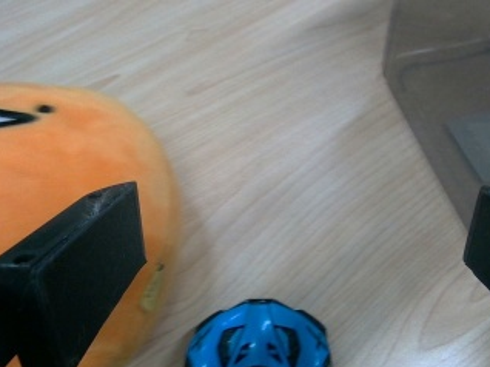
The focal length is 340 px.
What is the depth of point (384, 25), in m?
0.286
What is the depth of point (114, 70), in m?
0.272
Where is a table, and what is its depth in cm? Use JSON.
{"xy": [293, 154], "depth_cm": 22.7}
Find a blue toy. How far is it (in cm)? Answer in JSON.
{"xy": [258, 338], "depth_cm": 15.5}
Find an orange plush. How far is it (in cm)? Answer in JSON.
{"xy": [30, 191], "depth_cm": 11.4}
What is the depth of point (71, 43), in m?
0.290
